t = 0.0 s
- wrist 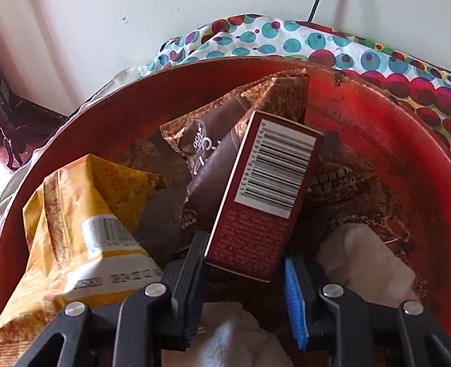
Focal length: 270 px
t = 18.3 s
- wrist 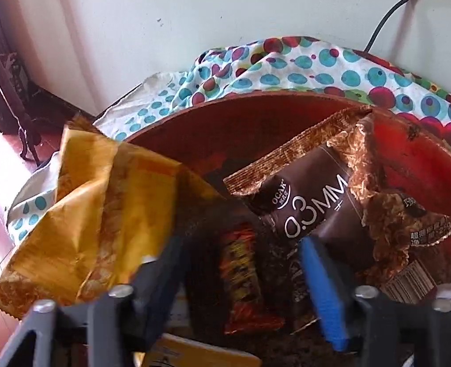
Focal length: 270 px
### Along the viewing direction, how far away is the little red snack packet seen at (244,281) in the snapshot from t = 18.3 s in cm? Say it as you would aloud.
Thirteen centimetres

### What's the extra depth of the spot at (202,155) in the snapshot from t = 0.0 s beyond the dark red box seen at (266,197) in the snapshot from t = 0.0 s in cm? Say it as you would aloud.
Seven centimetres

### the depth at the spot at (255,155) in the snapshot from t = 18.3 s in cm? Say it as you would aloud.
Twenty-two centimetres

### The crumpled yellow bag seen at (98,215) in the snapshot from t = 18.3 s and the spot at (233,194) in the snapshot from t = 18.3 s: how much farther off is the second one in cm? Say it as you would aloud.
Five centimetres

